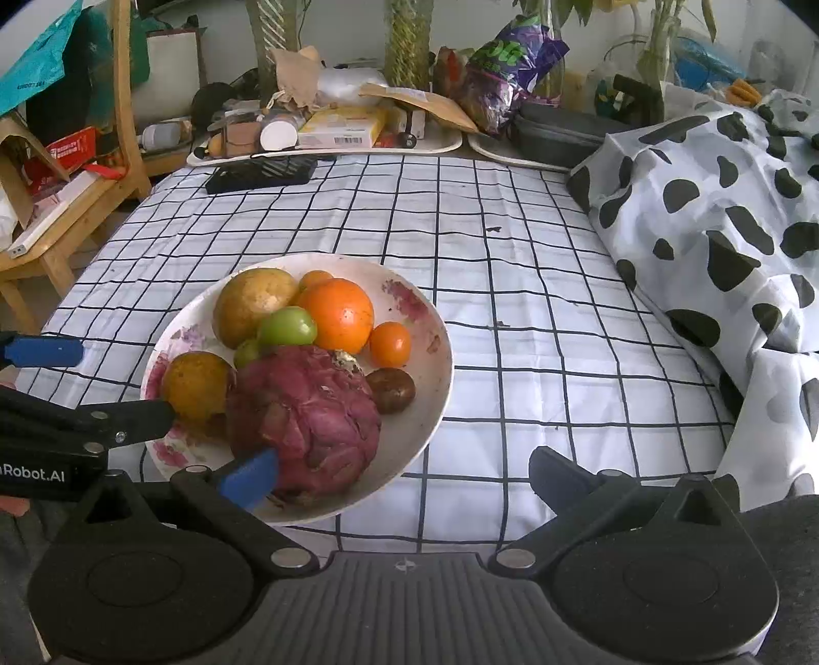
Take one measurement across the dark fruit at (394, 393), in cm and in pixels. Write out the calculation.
Actual size ≈ 2.8 cm
Opposite edges: (384, 367), (402, 411)
Apparent size = √((402 - 384)² + (411 - 367)²) = 48 px
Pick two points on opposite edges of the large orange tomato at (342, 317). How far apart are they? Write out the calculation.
Actual size ≈ 5.3 cm
Opposite edges: (296, 296), (372, 330)
Apparent size = √((372 - 296)² + (330 - 296)²) = 83 px
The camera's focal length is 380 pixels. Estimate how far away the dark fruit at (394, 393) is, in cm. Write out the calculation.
Depth = focal length × actual size / apparent size = 380 × 2.8 / 48 = 22.2 cm
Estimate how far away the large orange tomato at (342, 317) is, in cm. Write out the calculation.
Depth = focal length × actual size / apparent size = 380 × 5.3 / 83 = 24.3 cm
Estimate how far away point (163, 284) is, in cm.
32.2
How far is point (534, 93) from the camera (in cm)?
50.7
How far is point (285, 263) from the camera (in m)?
0.28
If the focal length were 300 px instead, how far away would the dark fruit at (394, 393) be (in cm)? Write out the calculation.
Depth = focal length × actual size / apparent size = 300 × 2.8 / 48 = 17.5 cm
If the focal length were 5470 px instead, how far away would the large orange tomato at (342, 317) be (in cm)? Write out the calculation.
Depth = focal length × actual size / apparent size = 5470 × 5.3 / 83 = 349.3 cm
